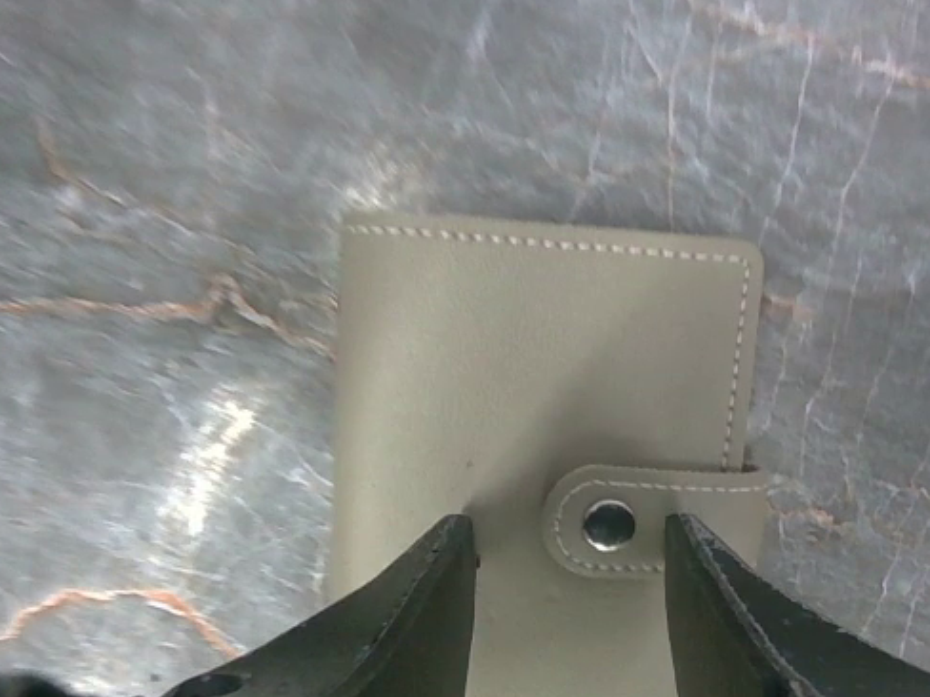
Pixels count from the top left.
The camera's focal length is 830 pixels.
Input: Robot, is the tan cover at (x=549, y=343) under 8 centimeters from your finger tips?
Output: yes
